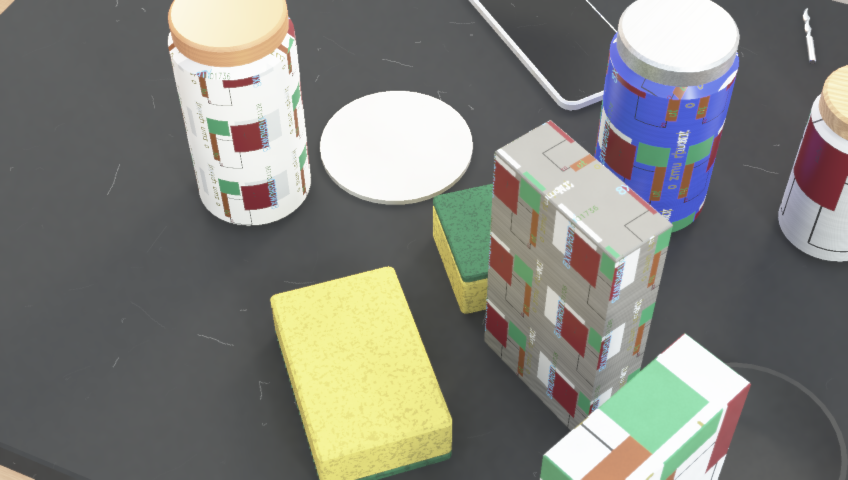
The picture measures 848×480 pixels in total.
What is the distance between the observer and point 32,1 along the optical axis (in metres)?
0.952

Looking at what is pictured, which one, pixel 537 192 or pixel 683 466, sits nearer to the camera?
pixel 683 466

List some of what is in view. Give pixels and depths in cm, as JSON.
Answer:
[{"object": "coaster", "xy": [396, 147], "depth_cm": 84.7}, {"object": "jar", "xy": [668, 101], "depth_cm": 70.6}]

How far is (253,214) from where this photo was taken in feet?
2.601

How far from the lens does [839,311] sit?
2.502 ft

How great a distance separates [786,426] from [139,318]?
38.3cm

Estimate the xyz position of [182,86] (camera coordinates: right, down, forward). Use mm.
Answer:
(-139, -89, 726)

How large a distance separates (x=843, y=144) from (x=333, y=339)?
30.9cm

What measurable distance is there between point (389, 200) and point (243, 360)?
0.148m

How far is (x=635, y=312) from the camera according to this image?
63.1 cm

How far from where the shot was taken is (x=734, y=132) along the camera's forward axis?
860 mm

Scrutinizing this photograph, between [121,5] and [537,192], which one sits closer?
[537,192]

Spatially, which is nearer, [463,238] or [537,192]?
[537,192]

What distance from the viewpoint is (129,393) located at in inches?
28.64

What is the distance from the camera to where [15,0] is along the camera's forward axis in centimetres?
95.2

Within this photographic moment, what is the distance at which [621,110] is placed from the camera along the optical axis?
731 millimetres

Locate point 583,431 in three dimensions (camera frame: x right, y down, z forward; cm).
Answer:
(6.6, 8.0, 52.4)

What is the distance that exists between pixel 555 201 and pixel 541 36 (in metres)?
0.336
